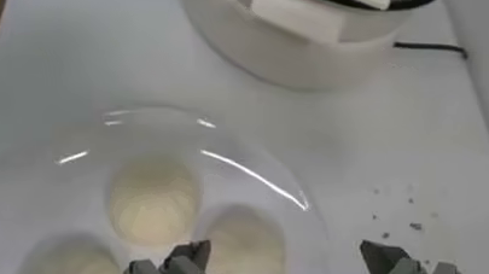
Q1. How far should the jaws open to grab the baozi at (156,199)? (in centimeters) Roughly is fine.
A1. I'd say 8 cm.

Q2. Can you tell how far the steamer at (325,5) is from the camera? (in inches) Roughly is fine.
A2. Maybe 13 in.

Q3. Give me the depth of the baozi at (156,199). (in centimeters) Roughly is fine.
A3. The camera is 37 cm from the baozi at (156,199).

